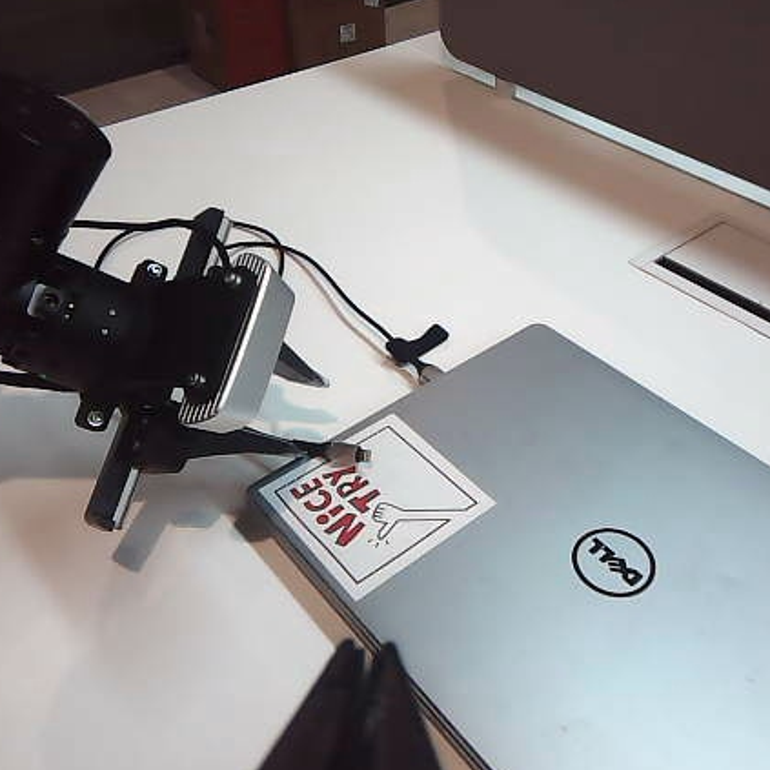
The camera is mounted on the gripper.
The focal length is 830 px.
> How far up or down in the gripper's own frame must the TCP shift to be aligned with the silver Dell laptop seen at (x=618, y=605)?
The gripper's vertical error to the silver Dell laptop seen at (x=618, y=605), expressed in its own frame, is 22.0 cm down.
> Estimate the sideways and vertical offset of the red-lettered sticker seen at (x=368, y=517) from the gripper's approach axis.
It's 3.8 cm to the left and 21.1 cm down in the gripper's frame.
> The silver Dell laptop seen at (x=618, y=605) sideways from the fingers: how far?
Best guess: 8.3 cm to the right.
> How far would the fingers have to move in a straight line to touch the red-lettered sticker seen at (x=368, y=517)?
roughly 33.4 cm
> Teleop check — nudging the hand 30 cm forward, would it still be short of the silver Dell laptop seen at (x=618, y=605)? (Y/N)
N.
